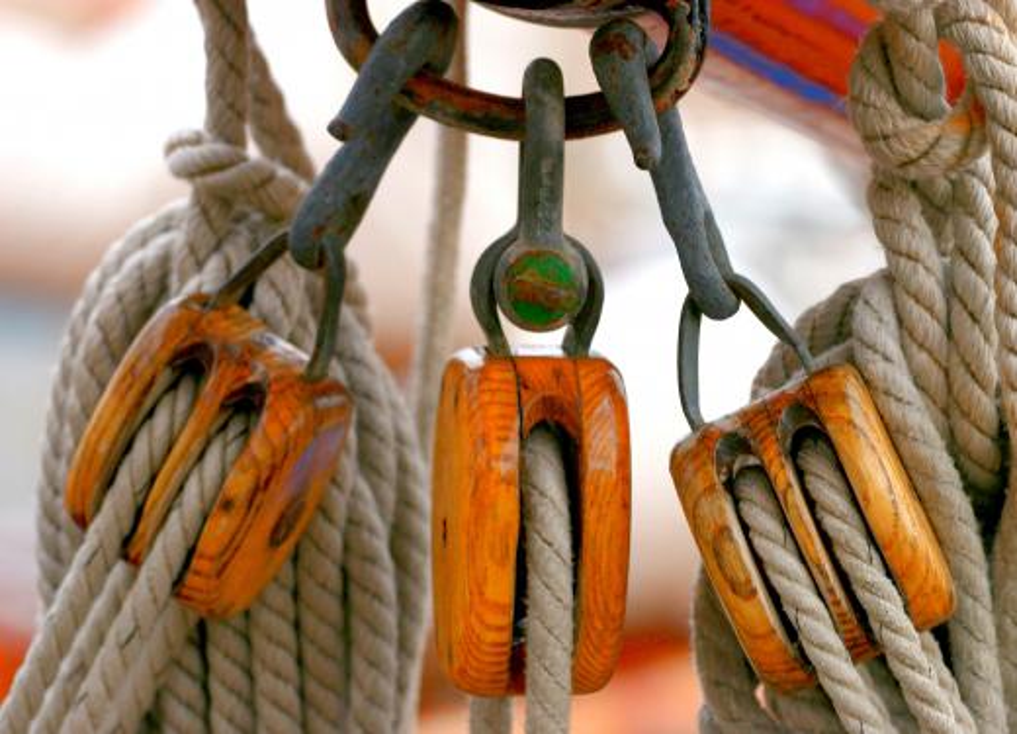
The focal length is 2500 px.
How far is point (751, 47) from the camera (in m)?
1.28
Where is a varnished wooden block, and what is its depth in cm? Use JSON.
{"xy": [495, 511], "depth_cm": 96.3}
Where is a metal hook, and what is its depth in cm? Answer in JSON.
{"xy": [665, 161], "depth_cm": 101.7}
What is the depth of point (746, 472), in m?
1.02
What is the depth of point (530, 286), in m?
0.98
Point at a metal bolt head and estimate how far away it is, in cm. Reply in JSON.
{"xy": [540, 286], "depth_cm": 97.8}
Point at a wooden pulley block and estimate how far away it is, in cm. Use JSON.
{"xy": [257, 470], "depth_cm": 106.1}
